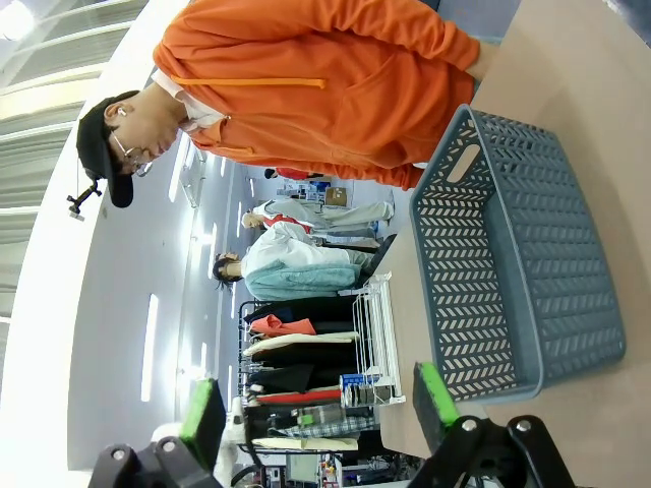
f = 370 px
> how far is it the point at (x=377, y=95) to the point at (x=387, y=125)
[centimeters] Number only.
6.2
> For this image, determine the depth of the point at (x=126, y=109). [centimeters] Number only.
65.5
> Could you estimate how far the point at (x=377, y=95) is from the camera? [centimeters] Number only.
62.9
> Depth of the point at (x=418, y=97) from the viewer? [centimeters] Number only.
63.8
> i need the depth for the point at (x=206, y=84)
[centimeters] Number only.
61.8
